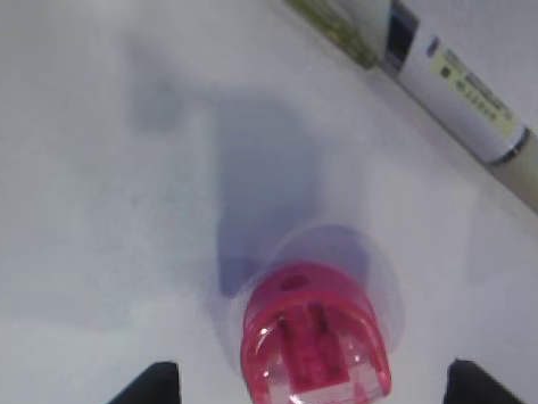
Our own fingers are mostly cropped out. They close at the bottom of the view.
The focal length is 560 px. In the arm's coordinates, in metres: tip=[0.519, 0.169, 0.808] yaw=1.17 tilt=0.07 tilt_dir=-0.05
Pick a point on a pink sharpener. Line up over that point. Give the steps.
Pink sharpener: at (315, 343)
Spot straight below the gripper: (311, 350)
Gap right in the image ≈ 0.001 m
Gap up in the image ≈ 0.003 m
Image right, in the arm's axes = (cos(yaw), sin(yaw)) = (cos(1.17), sin(1.17)) = (0.390, 0.921)
Image up, in the arm's axes = (-sin(yaw), cos(yaw)) = (-0.921, 0.390)
Move = gap right × image right + gap up × image up = 0.001 × (0.390, 0.921) + 0.003 × (-0.921, 0.390) = (-0.002, 0.002) m
New position = tip + move = (0.519, 0.169) + (-0.002, 0.002) = (0.517, 0.171) m
Length of the move = √((-0.002)² + 0.002²) = 0.003 m
Lined up already (within 0.02 m)? 0.003 < 0.02, so yes
